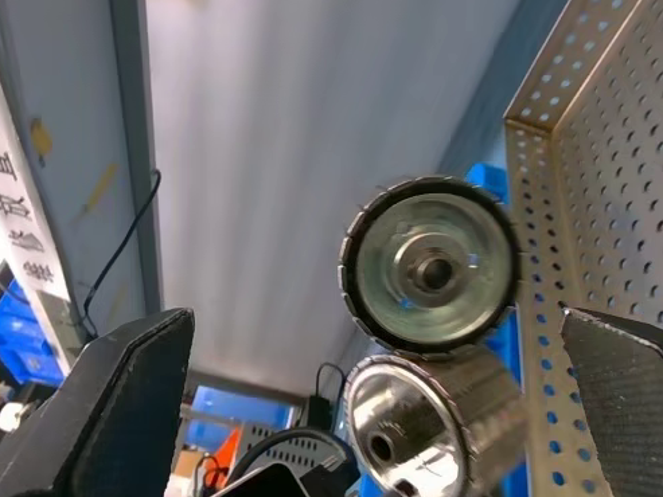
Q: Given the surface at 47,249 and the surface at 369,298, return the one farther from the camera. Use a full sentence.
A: Out of the surface at 47,249 and the surface at 369,298, the one further from the camera is the surface at 47,249.
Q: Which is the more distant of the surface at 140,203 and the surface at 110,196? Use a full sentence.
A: Comparing the surface at 140,203 with the surface at 110,196, the object at greater depth is the surface at 140,203.
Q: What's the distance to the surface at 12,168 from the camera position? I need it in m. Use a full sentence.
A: Along the camera's viewing axis, the surface at 12,168 is 0.387 metres out.
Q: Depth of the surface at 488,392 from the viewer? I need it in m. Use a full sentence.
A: In camera coordinates, the surface at 488,392 has a depth of 0.116 metres.
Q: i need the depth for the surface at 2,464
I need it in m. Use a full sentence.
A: The range from the camera to the surface at 2,464 is 0.059 metres.
